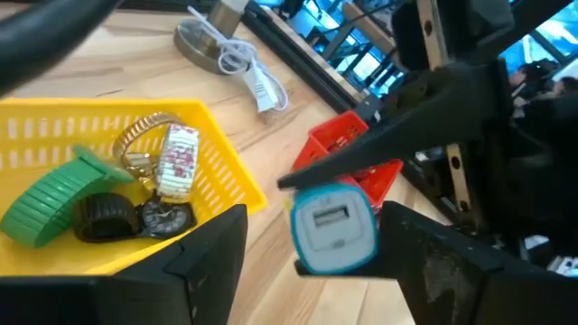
> which way does the yellow plastic bin seen at (221, 162) need to move to get to the small blue-and-white plastic charger block seen at (333, 228)? left or right?
right
> For moving the yellow plastic bin seen at (221, 162) to the small blue-and-white plastic charger block seen at (333, 228), state the direction in the image: up or down.
down
> i need to know: does the small blue-and-white plastic charger block seen at (333, 228) go farther from the camera or closer to the camera when it's moved to the yellow plastic bin seen at (221, 162)?
farther
> Is the width of the small blue-and-white plastic charger block seen at (333, 228) smaller than 0.08 m?
Yes.
